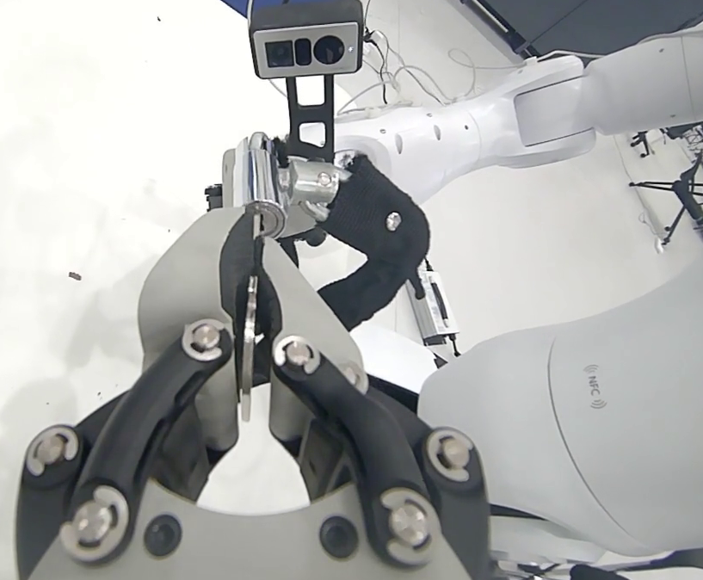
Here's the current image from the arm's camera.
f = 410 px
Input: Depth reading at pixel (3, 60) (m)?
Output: Looks like 0.317 m.
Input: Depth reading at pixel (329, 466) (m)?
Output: Looks like 0.086 m.
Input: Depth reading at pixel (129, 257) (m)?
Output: Looks like 0.349 m.
